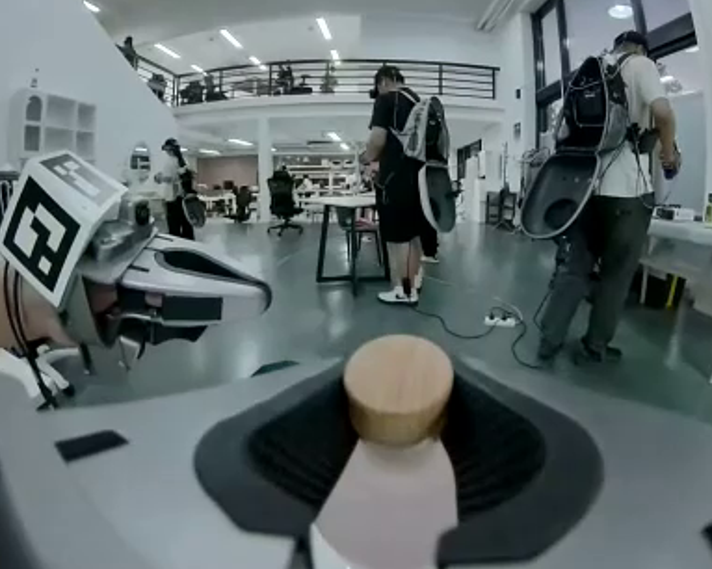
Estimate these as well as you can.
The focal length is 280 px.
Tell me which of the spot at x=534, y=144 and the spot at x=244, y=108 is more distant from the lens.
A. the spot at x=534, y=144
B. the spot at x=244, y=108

B

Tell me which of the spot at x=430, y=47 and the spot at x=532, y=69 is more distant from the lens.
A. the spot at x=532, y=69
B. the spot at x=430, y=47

B

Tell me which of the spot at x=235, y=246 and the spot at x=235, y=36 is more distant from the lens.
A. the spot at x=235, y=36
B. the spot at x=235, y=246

A

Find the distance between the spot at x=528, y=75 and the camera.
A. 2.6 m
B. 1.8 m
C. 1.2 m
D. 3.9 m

D

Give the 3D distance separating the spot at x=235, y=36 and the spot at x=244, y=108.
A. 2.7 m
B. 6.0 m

A

